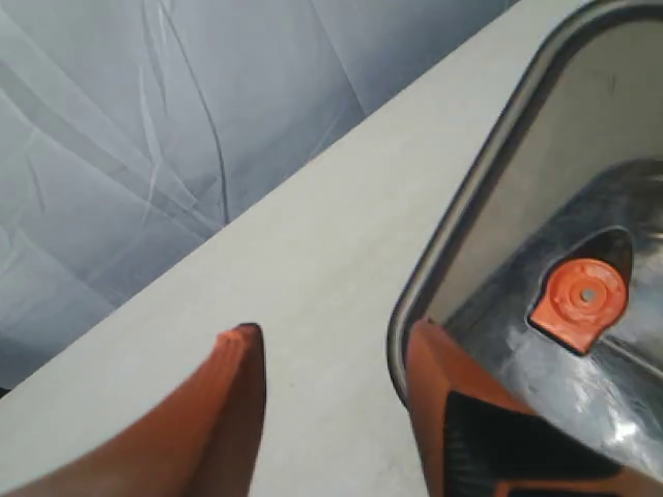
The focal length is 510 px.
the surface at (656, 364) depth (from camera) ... 28.6 centimetres
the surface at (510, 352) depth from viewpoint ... 32.0 centimetres
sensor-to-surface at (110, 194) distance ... 56.3 centimetres
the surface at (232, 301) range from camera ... 46.8 centimetres
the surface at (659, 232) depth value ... 32.3 centimetres
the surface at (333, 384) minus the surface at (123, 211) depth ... -21.1 centimetres
